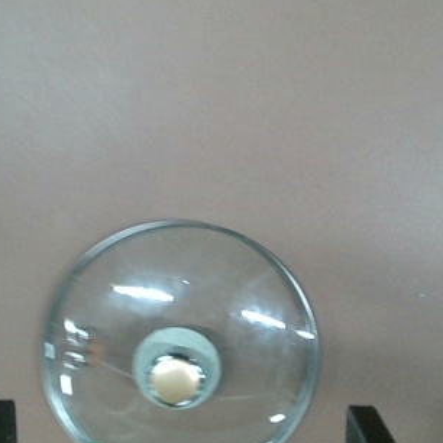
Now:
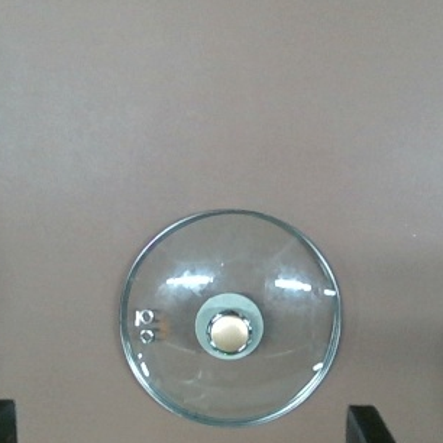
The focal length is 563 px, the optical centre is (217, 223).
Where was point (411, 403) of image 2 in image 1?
out of view
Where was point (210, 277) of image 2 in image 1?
[166, 299]
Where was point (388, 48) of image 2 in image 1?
[436, 62]
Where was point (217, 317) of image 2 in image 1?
[164, 358]
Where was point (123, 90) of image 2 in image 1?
[100, 49]
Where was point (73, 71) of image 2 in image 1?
[40, 12]
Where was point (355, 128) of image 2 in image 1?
[377, 152]
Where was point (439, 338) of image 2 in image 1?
[425, 421]
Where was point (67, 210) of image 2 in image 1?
[3, 185]
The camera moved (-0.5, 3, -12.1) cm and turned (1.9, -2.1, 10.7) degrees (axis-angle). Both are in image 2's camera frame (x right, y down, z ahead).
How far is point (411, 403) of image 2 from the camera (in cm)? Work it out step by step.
Same point in image 1: out of view, so can't triangulate
Estimated depth: about 62.1 cm
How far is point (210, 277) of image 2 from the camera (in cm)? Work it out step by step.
Same point in image 1: (166, 299)
Lens distortion: small
Without the rotation = (166, 299) rotated by (-1.9, 2.1, -10.7) degrees = (203, 324)
Shift in y = 324 - 277 = 47 px
Pixels from centre = 324 - 223 = 101 px
Depth = (focal length * move down - pixels from centre * move ahead) / shift = (563 * 3 - 101 * (-12.1)) / 47 = (1689 - (-1222.1)) / 47 = 2911.1 / 47 = 61.9 cm
